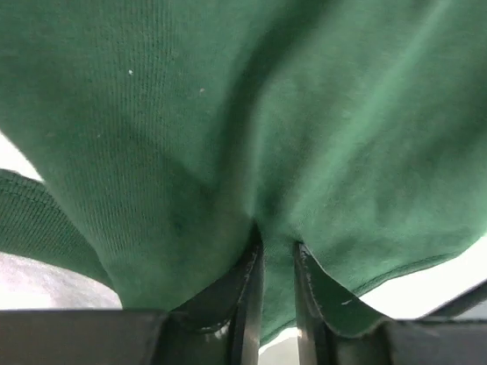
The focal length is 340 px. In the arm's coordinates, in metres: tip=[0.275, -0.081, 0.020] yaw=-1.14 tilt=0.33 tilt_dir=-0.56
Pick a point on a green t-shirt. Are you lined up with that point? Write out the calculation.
Green t-shirt: pixel (371, 129)
Spot straight below the gripper: (277, 251)
Error right in the picture ≈ 0.040 m
Error up in the picture ≈ 0.050 m
Picture right, in the arm's axes = (cos(yaw), sin(yaw)) = (cos(-1.14), sin(-1.14)) = (0.418, -0.909)
Picture up, in the arm's axes = (-sin(yaw), cos(yaw)) = (0.909, 0.418)
Move = error right · picture right + error up · picture up = 0.040 · (0.418, -0.909) + 0.050 · (0.909, 0.418) = (0.062, -0.015) m
Target = tip + move = (0.275, -0.081) + (0.062, -0.015) = (0.337, -0.096) m
Distance to move = √(0.062² + (-0.015)²) = 0.064 m
Lined up (within 0.02 m)? 0.064 ≥ 0.02, so no
